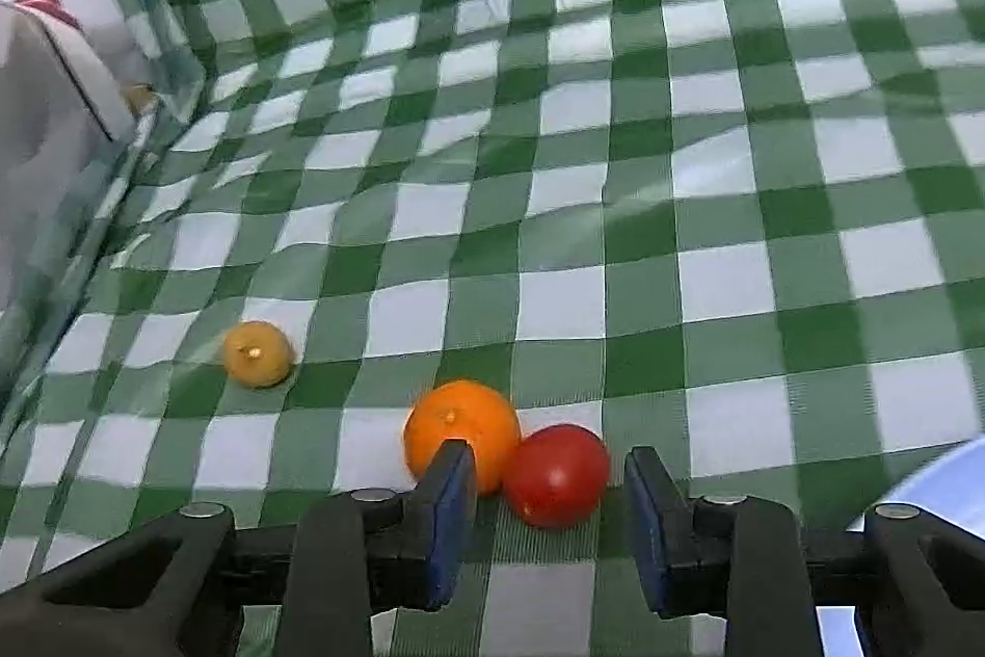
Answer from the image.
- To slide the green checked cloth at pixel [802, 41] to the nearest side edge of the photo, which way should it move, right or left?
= right
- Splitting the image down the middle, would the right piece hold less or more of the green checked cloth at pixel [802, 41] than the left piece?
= more
